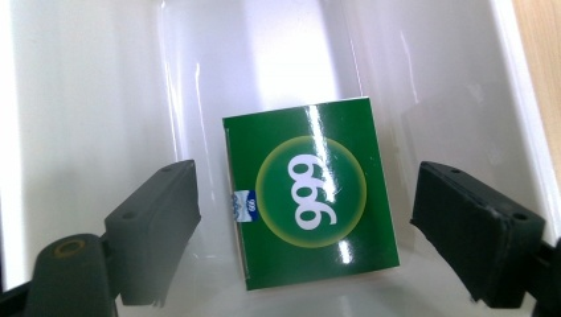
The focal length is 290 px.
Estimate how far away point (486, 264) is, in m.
0.07
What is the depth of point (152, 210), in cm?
7.0
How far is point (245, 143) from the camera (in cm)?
15.2
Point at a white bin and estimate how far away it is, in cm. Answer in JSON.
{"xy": [173, 50], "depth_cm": 23.1}
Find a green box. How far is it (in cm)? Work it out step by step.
Position in the image: (310, 196)
Edge pixels: (296, 107), (323, 278)
Apparent span = √((323 - 296)² + (278 - 107)²) = 173 px
Physical span ≈ 8.9 cm
Depth = focal length × physical span / apparent span = 290 × 8.9 / 173 = 14.9 cm
